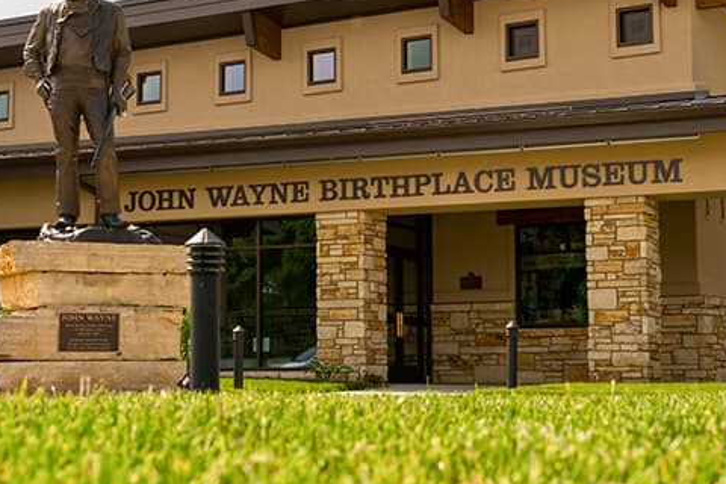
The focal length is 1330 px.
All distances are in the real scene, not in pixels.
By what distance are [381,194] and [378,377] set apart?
3.11 metres

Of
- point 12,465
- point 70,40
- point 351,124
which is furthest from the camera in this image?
point 351,124

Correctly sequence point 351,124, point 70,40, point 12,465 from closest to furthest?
point 12,465 < point 70,40 < point 351,124

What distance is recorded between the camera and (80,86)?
557 inches

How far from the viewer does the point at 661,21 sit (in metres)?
22.4

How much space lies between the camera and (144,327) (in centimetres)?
1373

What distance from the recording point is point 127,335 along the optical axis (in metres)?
13.6

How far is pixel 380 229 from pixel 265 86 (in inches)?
173

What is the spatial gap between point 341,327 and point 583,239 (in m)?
5.36

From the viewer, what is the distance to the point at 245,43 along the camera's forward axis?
85.0ft

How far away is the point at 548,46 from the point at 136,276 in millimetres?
11728

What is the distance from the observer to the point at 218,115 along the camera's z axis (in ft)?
86.1

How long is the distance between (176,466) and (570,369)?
68.2 feet

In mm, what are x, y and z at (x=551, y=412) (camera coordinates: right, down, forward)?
(1058, 955, 7532)

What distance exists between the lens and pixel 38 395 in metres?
8.70

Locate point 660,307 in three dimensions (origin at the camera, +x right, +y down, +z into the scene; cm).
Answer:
(493, 109, 2219)

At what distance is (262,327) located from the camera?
24674 mm

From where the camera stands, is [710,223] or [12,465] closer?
[12,465]

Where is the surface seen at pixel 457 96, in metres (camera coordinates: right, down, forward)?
(1.70, -2.63, 24.00)

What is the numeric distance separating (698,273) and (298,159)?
7.35 meters

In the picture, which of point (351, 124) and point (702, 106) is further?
point (351, 124)

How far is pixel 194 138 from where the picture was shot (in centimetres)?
2531
